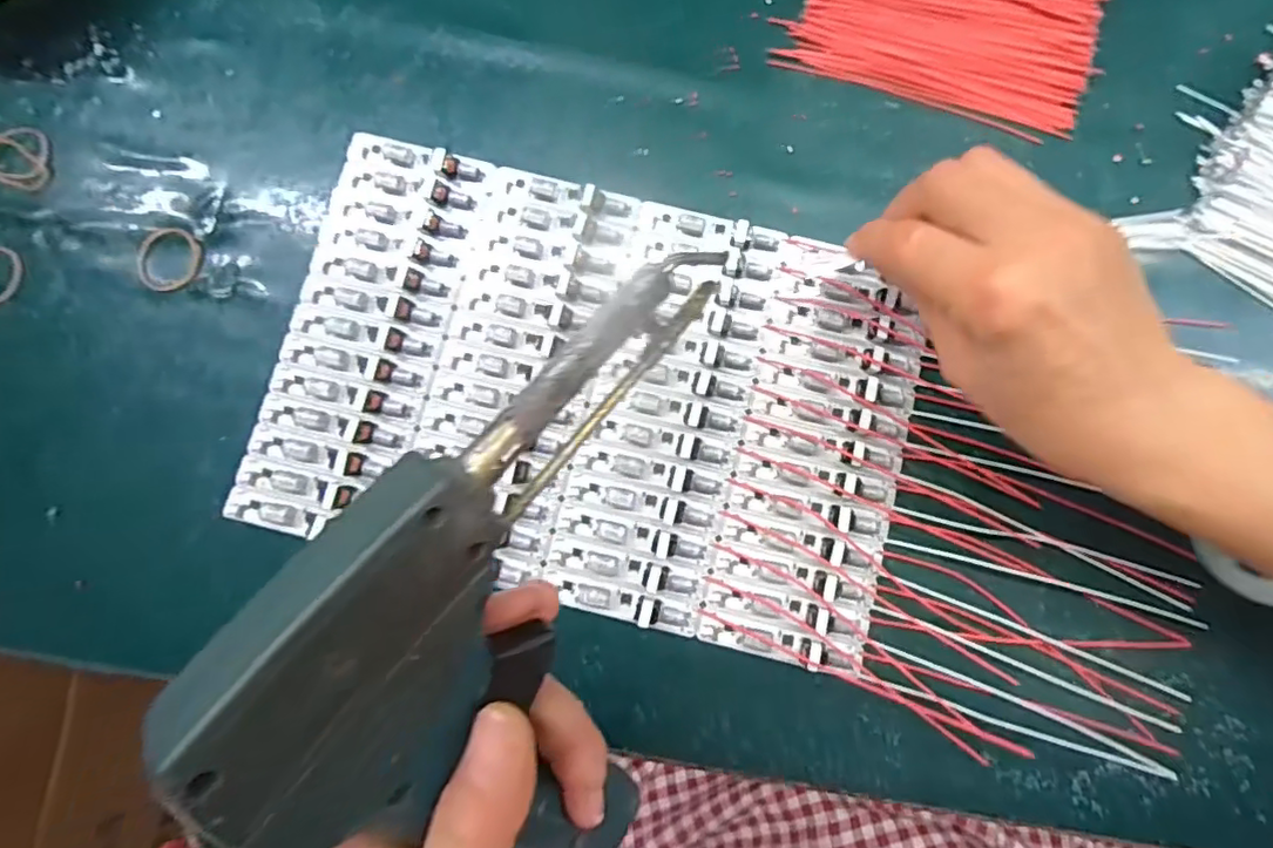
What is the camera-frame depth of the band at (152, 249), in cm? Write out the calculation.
Edge pixels: (136, 260), (205, 260)
Physical span across the view ≈ 3.3 cm
Span in pixels = 205 − 136 = 69 px
Focal length ≈ 660 px
Distance from the camera = focal length × physical span / span in pixels = 660 × 3.3 / 69 = 31.6 cm
